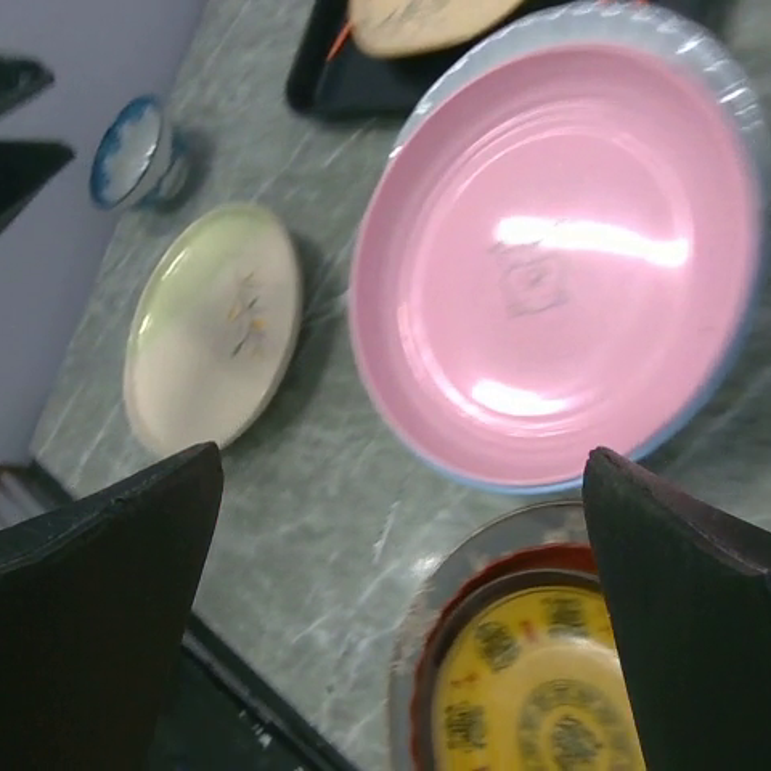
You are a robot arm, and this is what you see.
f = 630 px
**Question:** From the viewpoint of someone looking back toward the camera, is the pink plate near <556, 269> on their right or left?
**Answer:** left

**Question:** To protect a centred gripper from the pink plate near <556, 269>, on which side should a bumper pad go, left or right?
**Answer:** right

